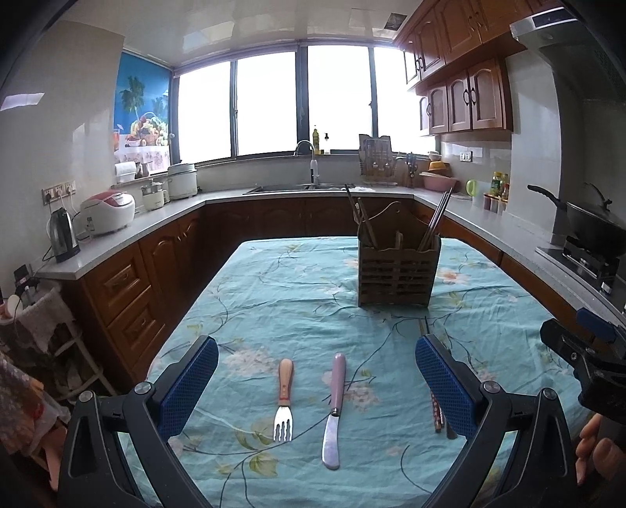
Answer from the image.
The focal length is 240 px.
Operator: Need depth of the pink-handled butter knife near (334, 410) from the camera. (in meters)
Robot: It's 0.250 meters away.
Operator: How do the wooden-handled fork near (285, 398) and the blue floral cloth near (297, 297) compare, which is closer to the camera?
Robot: The wooden-handled fork, I think.
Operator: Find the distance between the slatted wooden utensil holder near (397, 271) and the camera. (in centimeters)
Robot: Close to 43.1 centimeters.
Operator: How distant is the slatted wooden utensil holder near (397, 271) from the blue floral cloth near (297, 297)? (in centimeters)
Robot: 20.1 centimeters or so.
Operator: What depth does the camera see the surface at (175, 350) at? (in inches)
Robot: About 13.8 inches from the camera.
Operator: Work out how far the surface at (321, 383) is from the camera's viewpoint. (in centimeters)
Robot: That's 29.2 centimeters.
